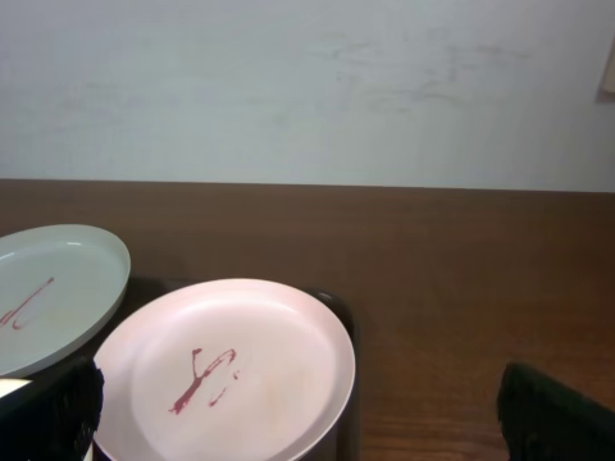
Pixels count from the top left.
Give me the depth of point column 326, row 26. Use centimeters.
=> 53.1cm from the camera.
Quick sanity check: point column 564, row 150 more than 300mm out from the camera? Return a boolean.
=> true
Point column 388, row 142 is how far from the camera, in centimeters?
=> 59.9cm.
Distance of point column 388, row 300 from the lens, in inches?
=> Roughly 15.6in from the viewpoint.
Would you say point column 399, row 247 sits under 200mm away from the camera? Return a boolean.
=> false
